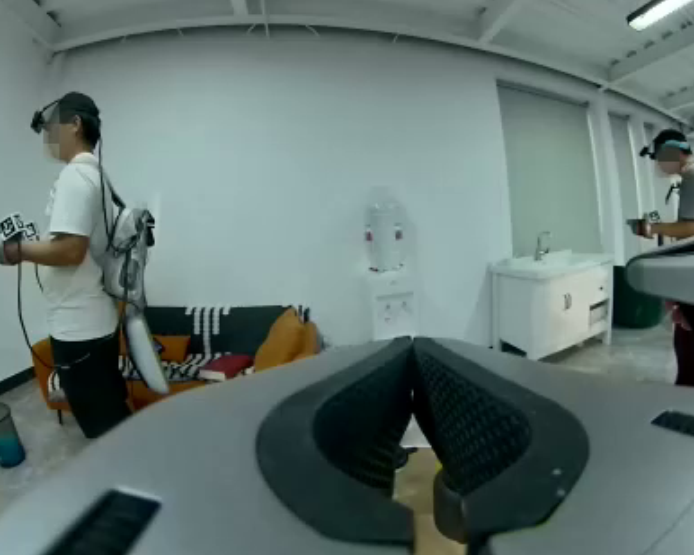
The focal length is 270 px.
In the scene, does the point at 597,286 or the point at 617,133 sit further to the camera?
the point at 617,133

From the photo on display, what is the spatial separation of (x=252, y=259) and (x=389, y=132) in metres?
1.346

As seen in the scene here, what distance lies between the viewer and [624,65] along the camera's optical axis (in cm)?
132.7

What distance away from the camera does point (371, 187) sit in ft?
6.067

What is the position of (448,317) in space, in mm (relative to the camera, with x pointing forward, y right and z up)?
(2044, 773, -332)

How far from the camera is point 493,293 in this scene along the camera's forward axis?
2.000 metres

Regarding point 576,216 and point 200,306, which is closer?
point 200,306

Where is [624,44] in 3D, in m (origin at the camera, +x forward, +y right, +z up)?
(1.102, 2.705, 2.181)

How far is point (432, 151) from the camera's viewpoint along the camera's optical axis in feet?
6.029

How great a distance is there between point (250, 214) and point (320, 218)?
48.1 centimetres

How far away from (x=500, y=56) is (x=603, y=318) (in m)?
2.635

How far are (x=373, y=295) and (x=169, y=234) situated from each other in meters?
1.457

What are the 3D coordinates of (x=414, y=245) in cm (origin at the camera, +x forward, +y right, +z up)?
(193.8, 49.0, 22.9)

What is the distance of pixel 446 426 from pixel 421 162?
2.044m

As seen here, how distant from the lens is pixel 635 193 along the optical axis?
2.200 meters

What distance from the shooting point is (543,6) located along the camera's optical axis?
1065mm

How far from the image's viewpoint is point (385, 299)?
166.9 centimetres

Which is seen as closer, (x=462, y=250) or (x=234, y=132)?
(x=234, y=132)

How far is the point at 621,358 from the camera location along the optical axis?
1438mm

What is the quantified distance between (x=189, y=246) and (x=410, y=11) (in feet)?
8.123

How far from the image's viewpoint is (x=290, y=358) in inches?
53.12
